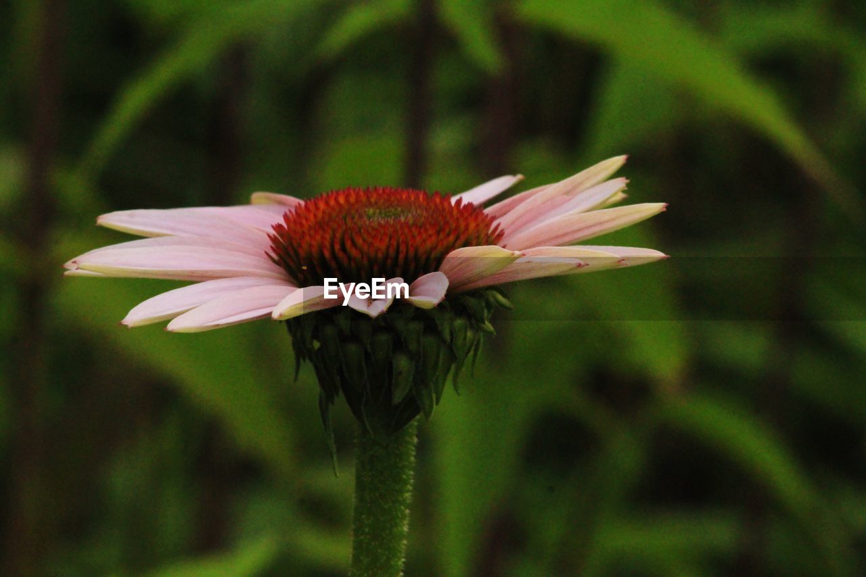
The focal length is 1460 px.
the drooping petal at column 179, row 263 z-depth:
0.220 m
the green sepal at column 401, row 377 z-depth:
0.213 m
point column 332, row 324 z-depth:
0.217 m
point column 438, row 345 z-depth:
0.217 m
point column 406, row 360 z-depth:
0.214 m
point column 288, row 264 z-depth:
0.239 m
